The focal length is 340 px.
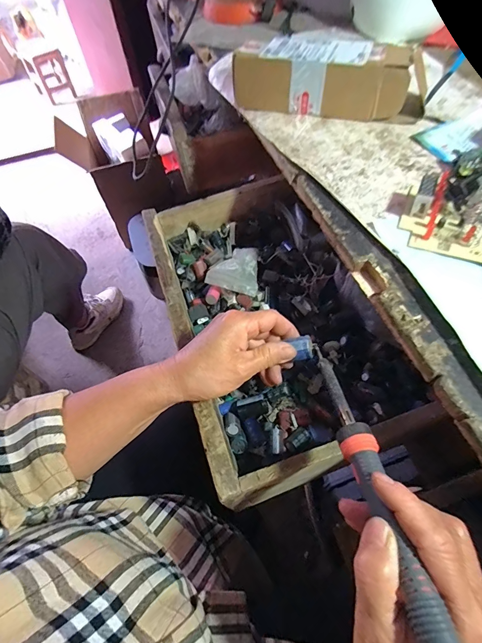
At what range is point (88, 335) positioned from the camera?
1.206 m

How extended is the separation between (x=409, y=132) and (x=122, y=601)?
54.0 centimetres

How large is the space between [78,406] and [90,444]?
3.6 centimetres

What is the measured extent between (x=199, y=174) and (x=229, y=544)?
60.6 cm

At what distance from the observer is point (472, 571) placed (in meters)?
0.192

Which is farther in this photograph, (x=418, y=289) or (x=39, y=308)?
(x=39, y=308)

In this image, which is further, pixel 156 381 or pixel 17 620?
pixel 156 381

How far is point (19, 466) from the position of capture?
28.2 cm

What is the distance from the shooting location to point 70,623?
8.28 inches

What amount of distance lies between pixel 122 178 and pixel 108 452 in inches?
43.66

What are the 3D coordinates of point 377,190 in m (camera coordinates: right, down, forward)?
(0.142, -0.136, 0.358)

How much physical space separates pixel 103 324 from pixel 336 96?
106.8 centimetres

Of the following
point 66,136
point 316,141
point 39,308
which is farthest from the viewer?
point 66,136

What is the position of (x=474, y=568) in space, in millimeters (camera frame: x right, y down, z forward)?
(132, 140, 194)

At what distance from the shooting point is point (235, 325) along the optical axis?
0.310 metres

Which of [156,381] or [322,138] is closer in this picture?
[156,381]

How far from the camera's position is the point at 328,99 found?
0.428 metres

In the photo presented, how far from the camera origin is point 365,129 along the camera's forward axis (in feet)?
1.372

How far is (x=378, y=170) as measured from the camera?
0.372 m

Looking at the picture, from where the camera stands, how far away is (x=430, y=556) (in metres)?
0.184

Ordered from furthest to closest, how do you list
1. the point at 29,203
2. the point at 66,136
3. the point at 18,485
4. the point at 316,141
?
the point at 29,203, the point at 66,136, the point at 316,141, the point at 18,485

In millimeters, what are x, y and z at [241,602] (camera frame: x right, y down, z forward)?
(1, 281, 342)

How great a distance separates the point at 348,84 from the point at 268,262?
0.752ft
